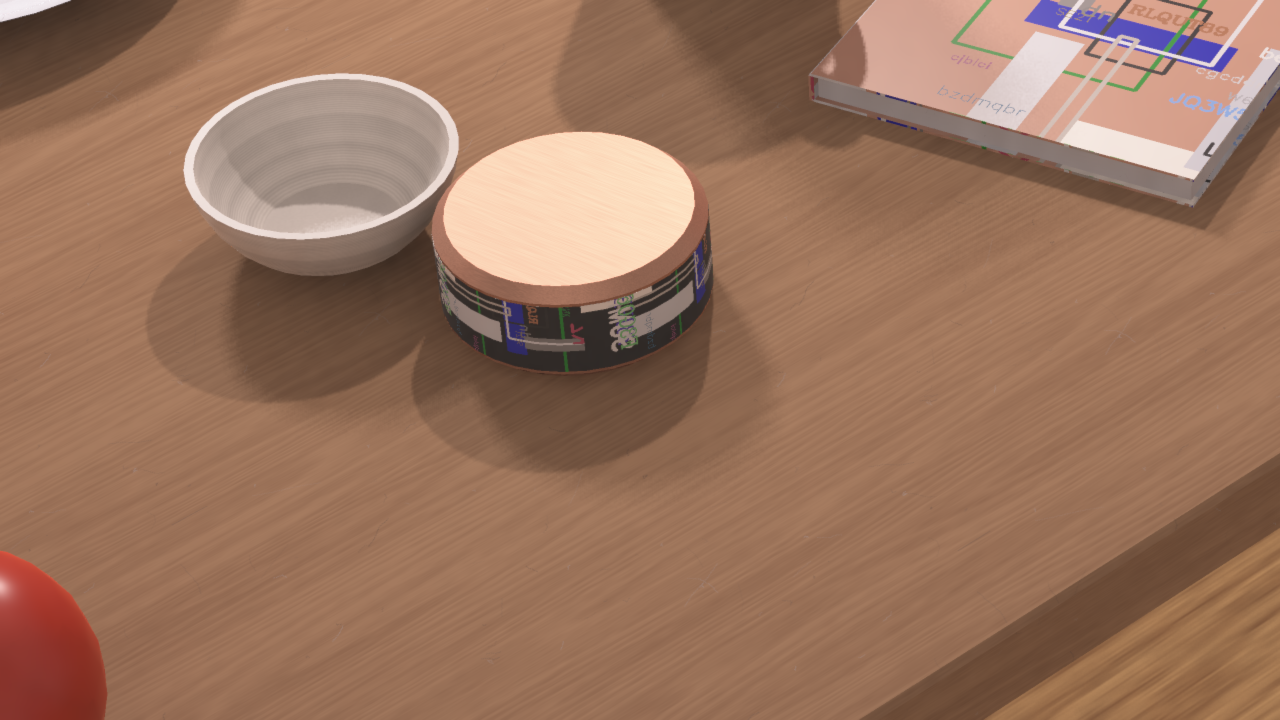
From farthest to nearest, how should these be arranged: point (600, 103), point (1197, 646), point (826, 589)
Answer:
point (1197, 646) → point (600, 103) → point (826, 589)

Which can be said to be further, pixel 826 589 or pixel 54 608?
pixel 826 589

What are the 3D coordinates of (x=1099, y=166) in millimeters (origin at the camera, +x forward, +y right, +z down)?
(1130, 146, -62)

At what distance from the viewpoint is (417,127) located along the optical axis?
3.743ft

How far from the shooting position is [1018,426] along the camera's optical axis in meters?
1.04

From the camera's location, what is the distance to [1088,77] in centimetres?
115.5

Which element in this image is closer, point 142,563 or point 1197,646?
point 142,563

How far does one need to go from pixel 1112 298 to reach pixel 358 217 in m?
0.24

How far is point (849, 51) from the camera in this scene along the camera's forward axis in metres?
1.18

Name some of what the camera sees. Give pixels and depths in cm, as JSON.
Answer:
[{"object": "can", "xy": [573, 253], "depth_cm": 106.4}]

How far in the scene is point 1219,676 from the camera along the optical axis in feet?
6.22

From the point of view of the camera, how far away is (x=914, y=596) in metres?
0.99

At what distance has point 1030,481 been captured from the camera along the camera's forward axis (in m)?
1.02

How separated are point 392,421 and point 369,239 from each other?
2.41 inches

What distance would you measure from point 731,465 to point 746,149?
6.09 inches

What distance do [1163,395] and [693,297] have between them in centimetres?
14.5

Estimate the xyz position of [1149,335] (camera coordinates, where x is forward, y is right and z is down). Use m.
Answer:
(1.071, 0.154, -0.007)

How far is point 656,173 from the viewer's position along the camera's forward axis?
109.2 centimetres
